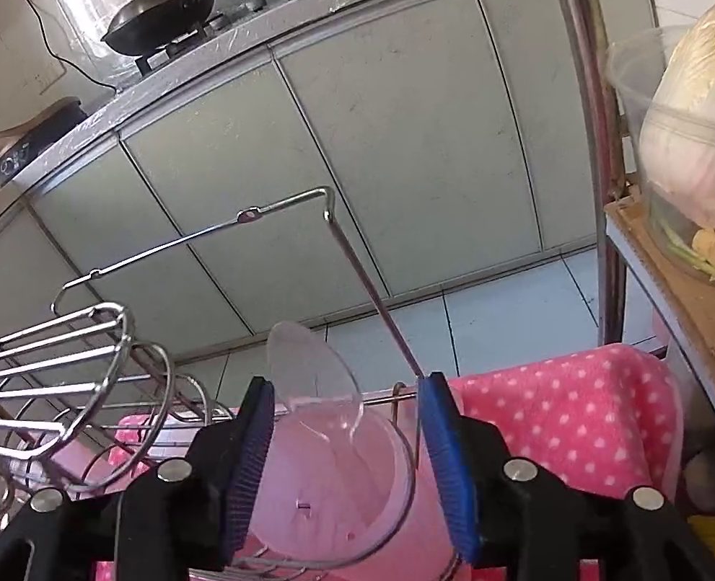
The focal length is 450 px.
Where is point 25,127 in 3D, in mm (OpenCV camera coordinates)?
(-855, -412, 851)

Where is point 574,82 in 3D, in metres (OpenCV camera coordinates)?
(0.436, -0.409, 0.739)

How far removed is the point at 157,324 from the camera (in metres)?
1.203

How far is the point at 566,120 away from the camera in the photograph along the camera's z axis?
79.6 cm

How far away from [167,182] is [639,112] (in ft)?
2.987

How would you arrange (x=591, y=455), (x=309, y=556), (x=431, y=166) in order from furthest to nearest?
(x=431, y=166) > (x=591, y=455) > (x=309, y=556)

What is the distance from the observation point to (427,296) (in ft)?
3.722

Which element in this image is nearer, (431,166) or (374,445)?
(374,445)

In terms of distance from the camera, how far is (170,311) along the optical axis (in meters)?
1.164

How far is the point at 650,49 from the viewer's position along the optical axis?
280 millimetres

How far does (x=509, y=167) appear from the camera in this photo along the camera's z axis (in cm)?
87.5

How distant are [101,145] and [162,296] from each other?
45.0 centimetres

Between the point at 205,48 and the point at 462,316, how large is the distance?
82.4cm

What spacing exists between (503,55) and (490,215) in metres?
0.364

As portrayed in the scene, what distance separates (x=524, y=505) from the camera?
0.070 m

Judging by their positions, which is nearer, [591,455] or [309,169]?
[591,455]

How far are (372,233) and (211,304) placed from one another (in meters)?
0.479

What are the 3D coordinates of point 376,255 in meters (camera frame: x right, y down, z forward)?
(0.044, -0.082, 1.037)

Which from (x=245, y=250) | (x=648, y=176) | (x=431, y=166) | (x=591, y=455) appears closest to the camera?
(x=591, y=455)

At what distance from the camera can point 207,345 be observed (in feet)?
4.132

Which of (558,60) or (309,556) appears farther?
(558,60)

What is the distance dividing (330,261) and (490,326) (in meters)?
0.406

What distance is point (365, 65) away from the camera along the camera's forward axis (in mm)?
748
